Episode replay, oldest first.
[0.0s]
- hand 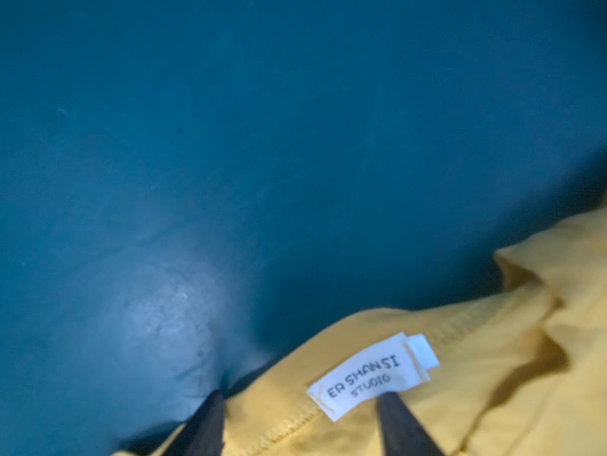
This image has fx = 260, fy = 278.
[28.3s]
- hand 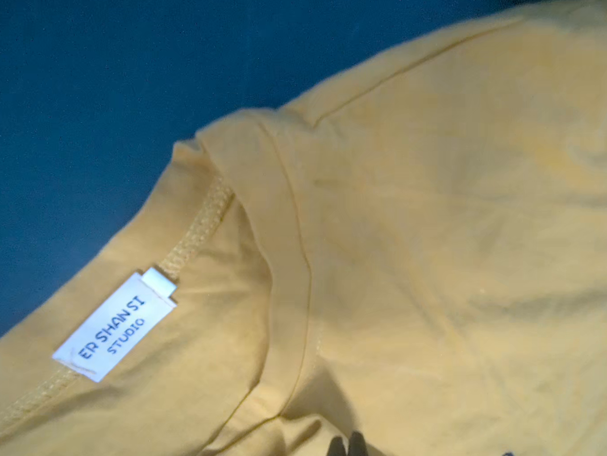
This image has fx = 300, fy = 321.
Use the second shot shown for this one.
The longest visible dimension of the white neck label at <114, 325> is 5 cm.
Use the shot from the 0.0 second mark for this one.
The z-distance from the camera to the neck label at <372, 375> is 8 cm.
